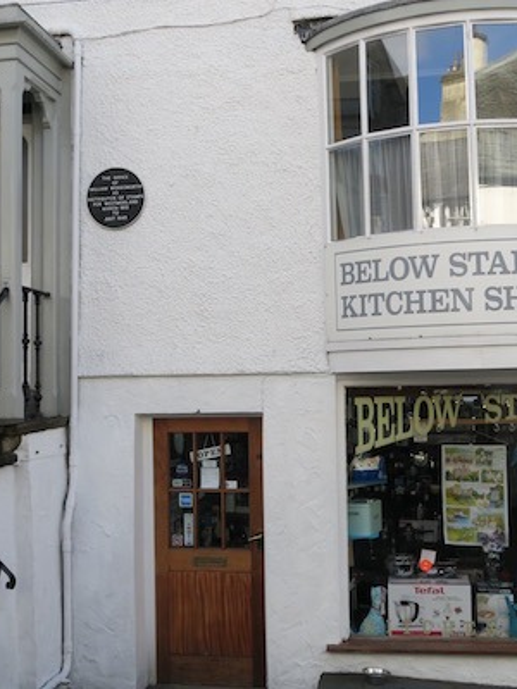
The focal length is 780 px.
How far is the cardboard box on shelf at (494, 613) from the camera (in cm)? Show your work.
Edge pixels: (494, 589), (494, 637)
True size ≈ 35.9 cm
Size in pixels = 637 - 589 = 48 px
Depth = focal length * true size / size in pixels = 780 * 35.9 / 48 = 583.4 cm
